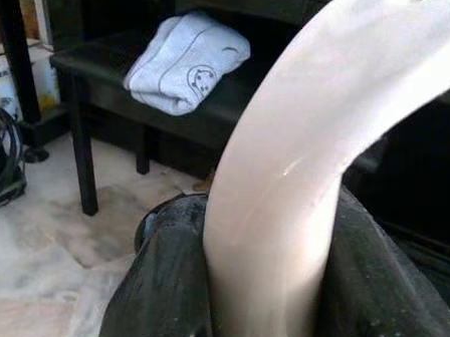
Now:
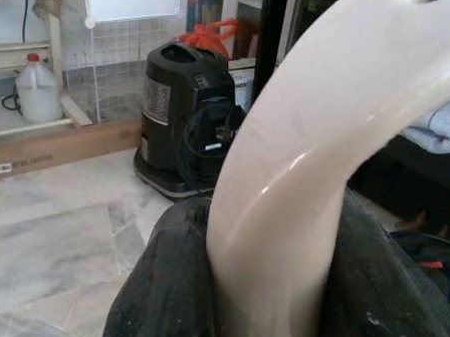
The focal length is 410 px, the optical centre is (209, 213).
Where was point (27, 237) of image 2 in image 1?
out of view
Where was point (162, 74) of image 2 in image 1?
out of view
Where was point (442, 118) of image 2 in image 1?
[169, 79]
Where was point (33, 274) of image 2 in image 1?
out of view
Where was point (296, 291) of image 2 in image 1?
on the gripper
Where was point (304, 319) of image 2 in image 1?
on the gripper
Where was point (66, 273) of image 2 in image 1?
out of view
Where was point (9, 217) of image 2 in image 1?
out of view
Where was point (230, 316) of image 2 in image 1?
on the gripper
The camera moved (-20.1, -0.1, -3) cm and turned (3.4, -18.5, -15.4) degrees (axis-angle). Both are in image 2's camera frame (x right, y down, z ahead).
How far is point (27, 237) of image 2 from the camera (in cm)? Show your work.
Same point in image 1: out of view, so can't triangulate
Estimated depth ≈ 112.8 cm
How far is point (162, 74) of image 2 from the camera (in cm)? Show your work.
Same point in image 1: out of view, so can't triangulate
Estimated depth ≈ 114.0 cm
